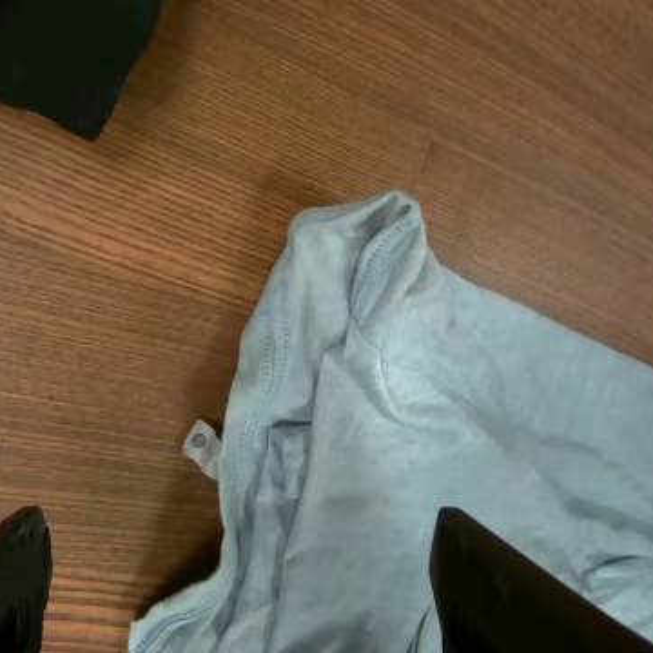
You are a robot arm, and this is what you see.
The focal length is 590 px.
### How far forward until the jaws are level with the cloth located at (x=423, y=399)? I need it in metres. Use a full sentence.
The along-axis distance from the fingertips to the cloth located at (x=423, y=399) works out to 0.171 metres.

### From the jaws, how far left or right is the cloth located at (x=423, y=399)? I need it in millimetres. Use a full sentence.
The lateral move that lines the hand up with the cloth located at (x=423, y=399) is 87 millimetres right.

